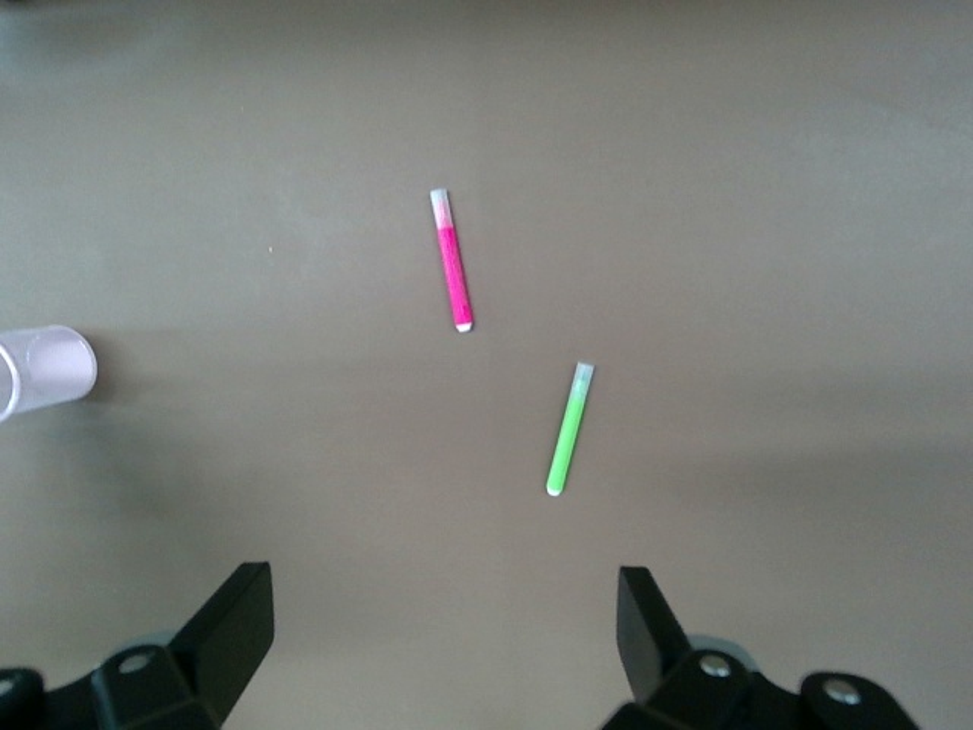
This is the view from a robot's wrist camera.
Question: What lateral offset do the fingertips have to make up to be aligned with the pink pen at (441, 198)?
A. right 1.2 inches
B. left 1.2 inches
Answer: B

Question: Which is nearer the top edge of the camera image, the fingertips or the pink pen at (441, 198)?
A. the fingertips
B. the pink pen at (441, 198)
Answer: B

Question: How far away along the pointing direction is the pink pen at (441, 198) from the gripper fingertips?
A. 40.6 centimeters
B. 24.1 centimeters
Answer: A

